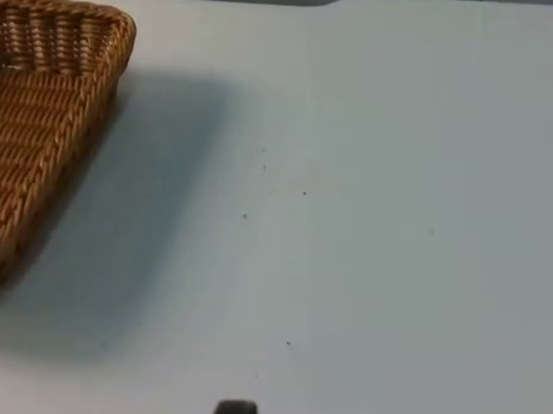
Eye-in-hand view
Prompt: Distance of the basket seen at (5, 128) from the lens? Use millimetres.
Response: ~606 millimetres

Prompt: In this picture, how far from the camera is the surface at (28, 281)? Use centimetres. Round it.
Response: ~50 centimetres

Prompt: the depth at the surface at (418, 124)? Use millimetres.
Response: ~614 millimetres

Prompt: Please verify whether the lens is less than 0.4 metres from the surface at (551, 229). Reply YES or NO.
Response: NO

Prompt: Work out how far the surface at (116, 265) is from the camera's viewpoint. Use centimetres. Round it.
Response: ~51 centimetres

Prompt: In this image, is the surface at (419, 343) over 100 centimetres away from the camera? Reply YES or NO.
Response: NO

